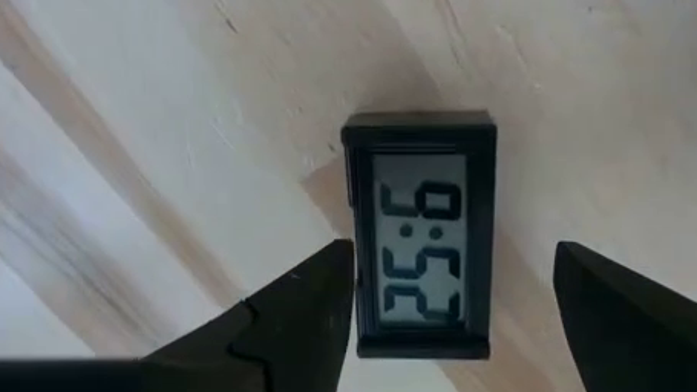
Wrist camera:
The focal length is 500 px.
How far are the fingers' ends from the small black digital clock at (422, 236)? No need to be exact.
1 centimeter.
